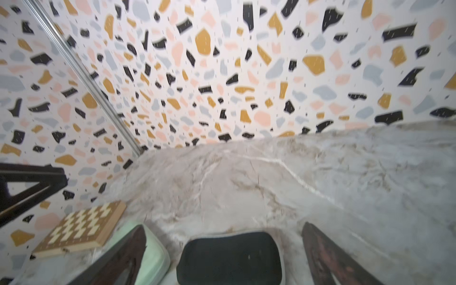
<question>displacement to the black oblong sleeve at pixel column 229, row 256, fingertip origin, gripper axes</question>
<answer>0.7 cm to the right, 19.2 cm down, 9.6 cm forward</answer>
